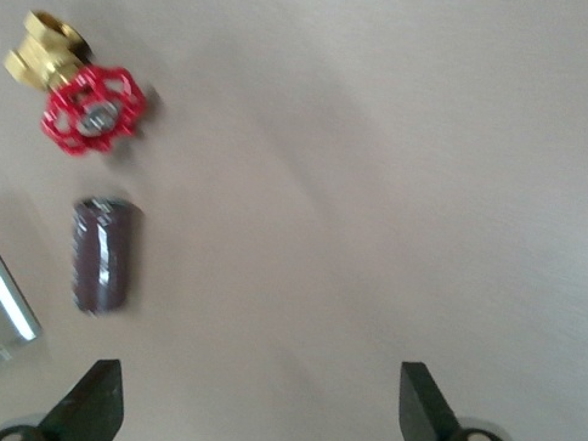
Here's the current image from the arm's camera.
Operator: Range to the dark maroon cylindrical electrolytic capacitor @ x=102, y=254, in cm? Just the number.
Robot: 26.0
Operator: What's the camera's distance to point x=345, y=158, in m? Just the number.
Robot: 0.236
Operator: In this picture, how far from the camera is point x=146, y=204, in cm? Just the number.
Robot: 26.8
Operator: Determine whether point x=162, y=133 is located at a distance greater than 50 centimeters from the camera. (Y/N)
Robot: N.
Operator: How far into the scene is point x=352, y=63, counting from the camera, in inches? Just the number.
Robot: 8.8
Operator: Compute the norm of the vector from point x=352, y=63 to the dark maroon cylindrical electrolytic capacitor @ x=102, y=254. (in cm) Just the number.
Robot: 16.8
